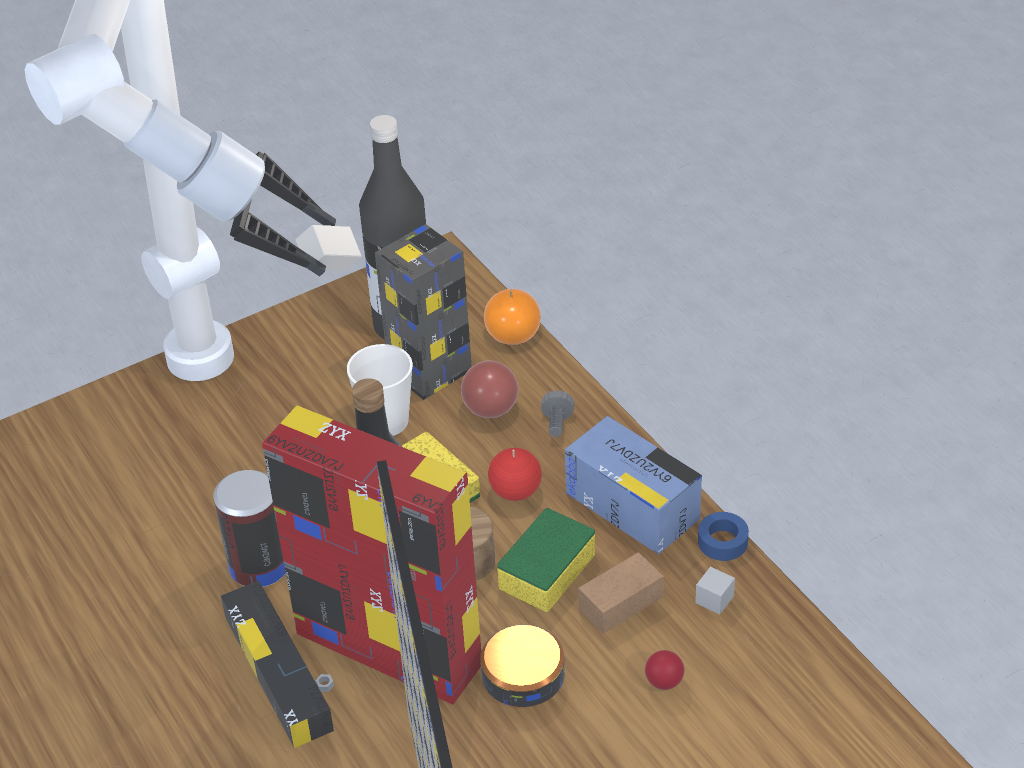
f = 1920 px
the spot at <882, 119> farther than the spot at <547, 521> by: 2.0 meters
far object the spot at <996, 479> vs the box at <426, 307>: the spot at <996, 479>
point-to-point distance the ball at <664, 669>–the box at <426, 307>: 0.5 meters
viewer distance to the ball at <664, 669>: 1.9 meters
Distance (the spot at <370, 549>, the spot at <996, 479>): 1.7 meters
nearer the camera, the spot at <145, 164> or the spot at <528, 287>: the spot at <145, 164>
